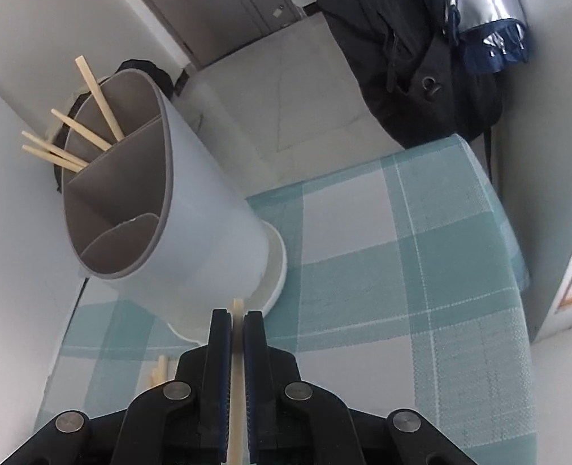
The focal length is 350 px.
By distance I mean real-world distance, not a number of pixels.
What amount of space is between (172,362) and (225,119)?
1.429 metres

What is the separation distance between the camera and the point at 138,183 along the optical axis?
21.4 cm

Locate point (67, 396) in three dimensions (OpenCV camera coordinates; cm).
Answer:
(-22.2, 17.5, 28.2)

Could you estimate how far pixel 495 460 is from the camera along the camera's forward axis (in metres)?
0.121

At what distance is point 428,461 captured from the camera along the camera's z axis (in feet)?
0.188

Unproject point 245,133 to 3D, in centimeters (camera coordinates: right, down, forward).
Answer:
(-15.5, -39.3, 134.7)

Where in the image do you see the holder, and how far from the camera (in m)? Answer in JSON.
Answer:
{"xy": [183, 222], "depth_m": 0.179}

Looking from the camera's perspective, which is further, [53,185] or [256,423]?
[53,185]

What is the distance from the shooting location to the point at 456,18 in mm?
222

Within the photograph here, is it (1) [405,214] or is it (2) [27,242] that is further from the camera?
(2) [27,242]

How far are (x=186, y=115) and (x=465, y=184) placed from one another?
1565mm

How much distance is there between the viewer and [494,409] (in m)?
0.139

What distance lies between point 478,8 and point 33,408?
130.6cm

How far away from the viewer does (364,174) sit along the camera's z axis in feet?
0.948

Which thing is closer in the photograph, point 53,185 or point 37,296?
point 37,296

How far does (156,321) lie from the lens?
29.8 centimetres

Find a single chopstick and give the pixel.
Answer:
[235,448]

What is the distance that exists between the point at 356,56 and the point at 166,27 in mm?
2286

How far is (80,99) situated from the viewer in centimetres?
97.6
